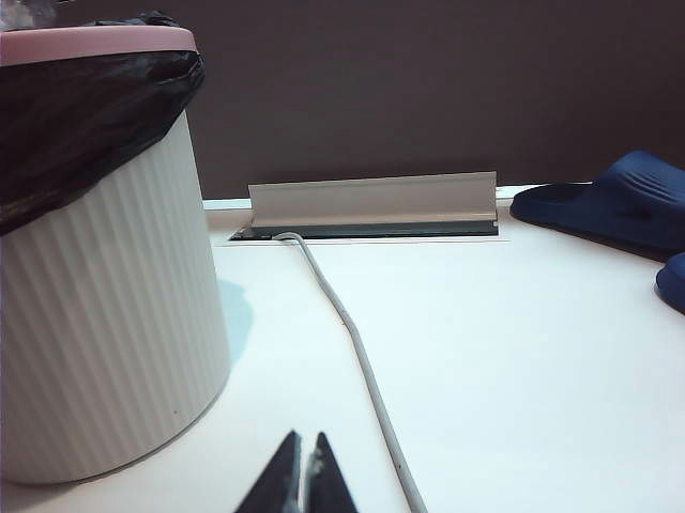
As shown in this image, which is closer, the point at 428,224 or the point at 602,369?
the point at 602,369

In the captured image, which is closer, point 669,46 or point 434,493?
point 434,493

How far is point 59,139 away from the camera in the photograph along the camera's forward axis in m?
0.24

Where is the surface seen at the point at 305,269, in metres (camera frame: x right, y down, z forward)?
(-0.052, 0.018, 0.585)

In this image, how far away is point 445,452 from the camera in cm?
30.6

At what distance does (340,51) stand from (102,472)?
1.840 ft

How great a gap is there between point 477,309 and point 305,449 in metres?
0.22

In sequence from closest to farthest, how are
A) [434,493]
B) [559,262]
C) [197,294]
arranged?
[434,493] < [197,294] < [559,262]

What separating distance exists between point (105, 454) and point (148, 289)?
0.12 metres

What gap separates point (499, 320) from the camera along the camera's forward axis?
440 mm

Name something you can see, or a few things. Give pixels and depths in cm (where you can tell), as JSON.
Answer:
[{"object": "trash can", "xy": [108, 320], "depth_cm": 28.9}, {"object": "black garbage bag", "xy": [75, 118], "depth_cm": 24.1}, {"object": "ring lid", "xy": [97, 43]}, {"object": "grey cable", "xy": [363, 363]}]

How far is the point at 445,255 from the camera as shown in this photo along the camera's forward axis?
581 millimetres

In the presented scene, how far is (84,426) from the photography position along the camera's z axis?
1.002 feet

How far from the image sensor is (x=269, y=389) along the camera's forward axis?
0.38 meters

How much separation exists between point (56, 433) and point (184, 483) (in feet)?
0.28

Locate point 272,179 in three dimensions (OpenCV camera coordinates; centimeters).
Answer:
(-12.0, -12.0, 76.7)

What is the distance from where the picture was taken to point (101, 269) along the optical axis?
0.28m

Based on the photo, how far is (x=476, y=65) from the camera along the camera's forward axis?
0.63 m
